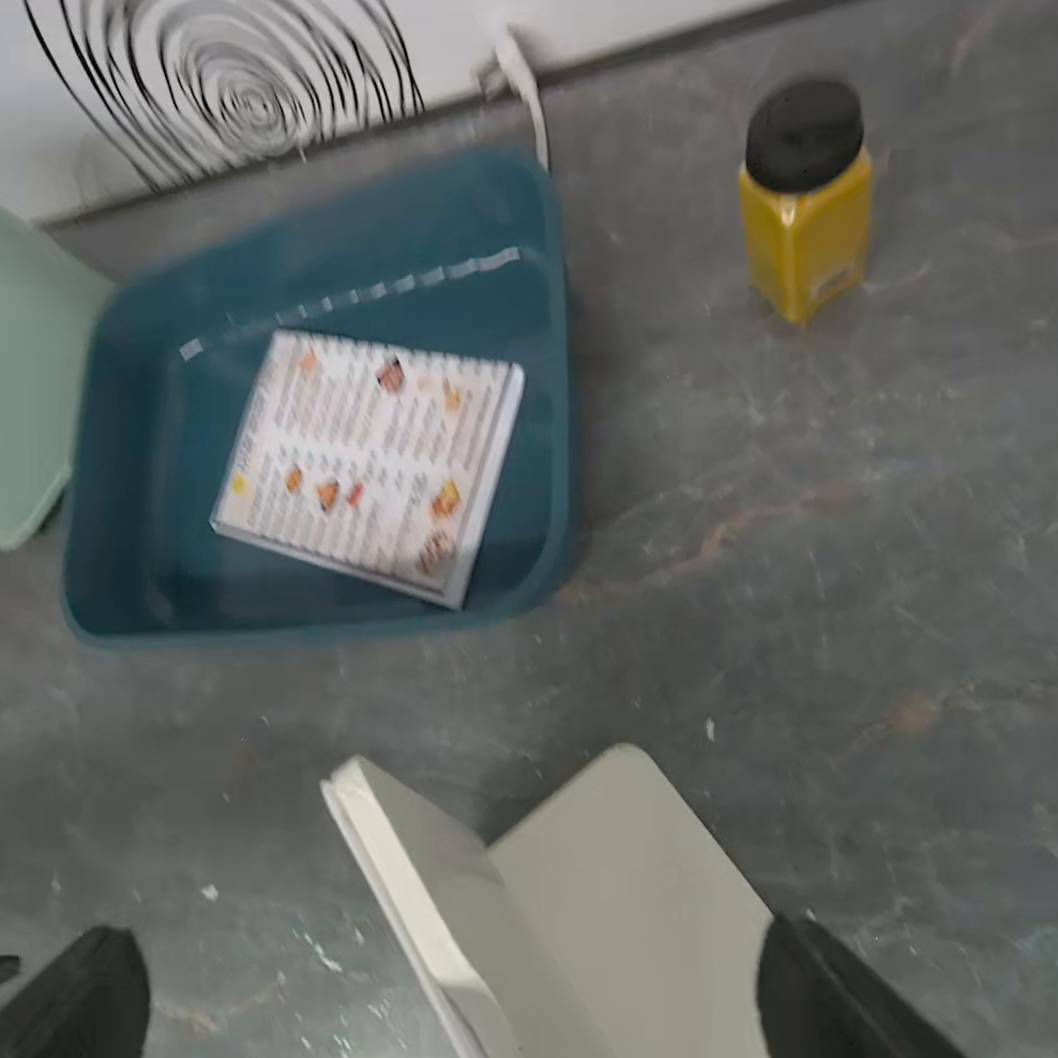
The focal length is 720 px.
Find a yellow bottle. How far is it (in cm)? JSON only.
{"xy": [804, 179], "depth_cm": 29.1}
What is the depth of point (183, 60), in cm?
57.4
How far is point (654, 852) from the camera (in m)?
0.344
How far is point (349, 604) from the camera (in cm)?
45.3
